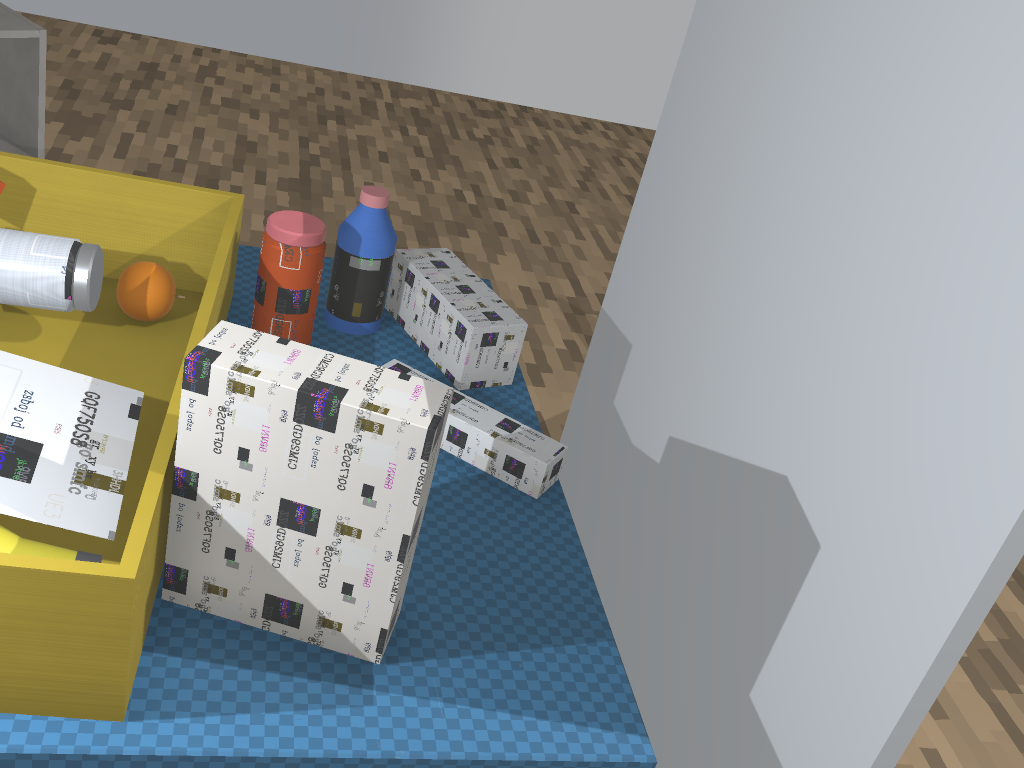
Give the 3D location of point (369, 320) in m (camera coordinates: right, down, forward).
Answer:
(-0.156, -0.070, 1.169)

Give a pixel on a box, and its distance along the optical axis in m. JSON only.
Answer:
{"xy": [299, 488], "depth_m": 0.704}

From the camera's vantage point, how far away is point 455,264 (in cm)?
120.7

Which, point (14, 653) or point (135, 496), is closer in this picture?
point (14, 653)

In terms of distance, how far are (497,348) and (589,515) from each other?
0.373 m

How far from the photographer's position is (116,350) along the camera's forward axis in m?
1.028

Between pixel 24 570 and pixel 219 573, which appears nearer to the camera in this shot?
pixel 24 570

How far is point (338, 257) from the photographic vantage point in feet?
3.733

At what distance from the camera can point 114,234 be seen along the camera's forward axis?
3.678 feet

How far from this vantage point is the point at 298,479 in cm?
70.0

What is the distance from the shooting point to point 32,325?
103.1 cm

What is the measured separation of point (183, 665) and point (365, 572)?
138 millimetres

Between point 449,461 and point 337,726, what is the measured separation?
1.110ft

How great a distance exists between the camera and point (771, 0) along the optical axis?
41.91 inches

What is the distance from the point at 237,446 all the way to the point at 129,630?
13.1 cm

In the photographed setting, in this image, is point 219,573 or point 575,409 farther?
point 575,409

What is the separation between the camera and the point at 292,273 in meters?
1.047

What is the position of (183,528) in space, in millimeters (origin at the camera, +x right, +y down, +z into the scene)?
(-226, 100, 736)
